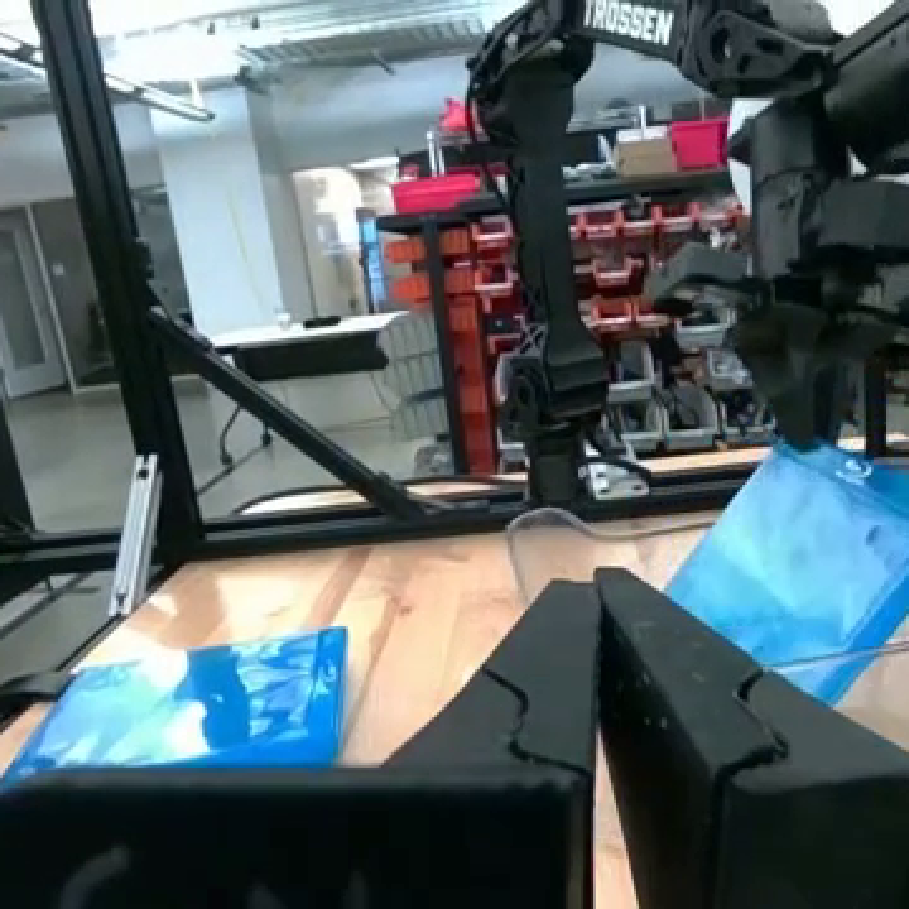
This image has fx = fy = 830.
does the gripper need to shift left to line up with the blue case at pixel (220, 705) yes
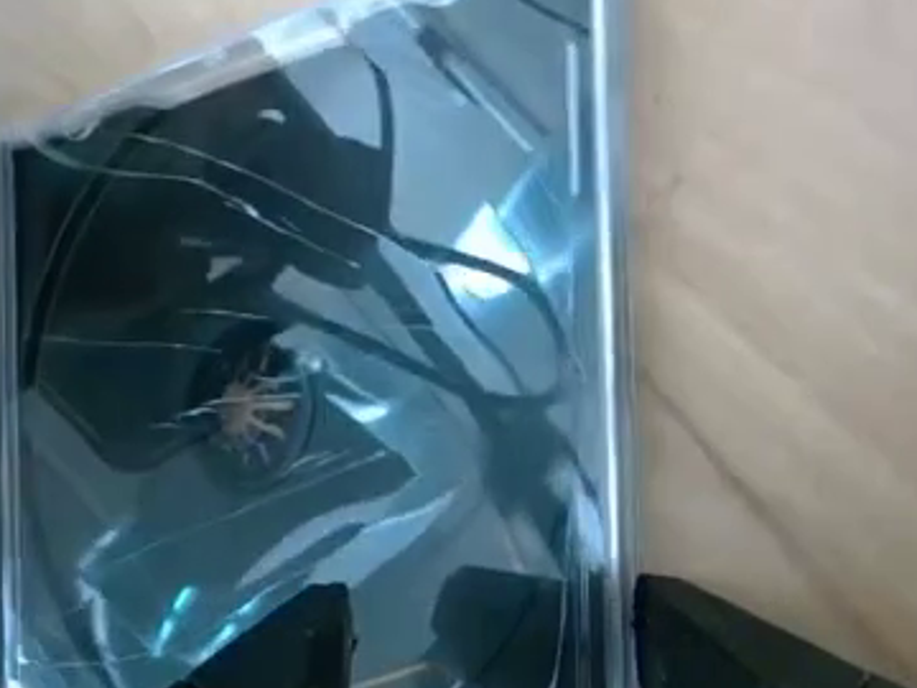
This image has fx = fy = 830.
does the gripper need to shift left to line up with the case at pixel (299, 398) yes
